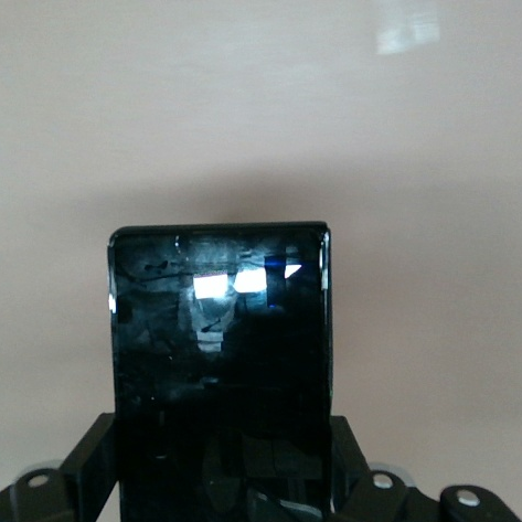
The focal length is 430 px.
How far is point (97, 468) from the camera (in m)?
0.132
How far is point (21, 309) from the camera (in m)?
0.276
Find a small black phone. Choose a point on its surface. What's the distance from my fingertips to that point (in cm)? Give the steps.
Where the fingertips would meet: pixel (222, 431), depth: about 16.4 cm
Small black phone: pixel (220, 306), depth: about 13.0 cm
Ahead = object depth - fingertip depth = 13.0 - 16.4 = -3.4 cm
Right of the fingertips: about 0.1 cm
Down from the fingertips: about -5.1 cm
Total distance = sqrt(ahead^2 + right^2 + down^2) = sqrt((-3.4)^2 + 0.1^2 + (-5.1)^2) = 6.1 cm
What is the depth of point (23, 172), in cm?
24.9
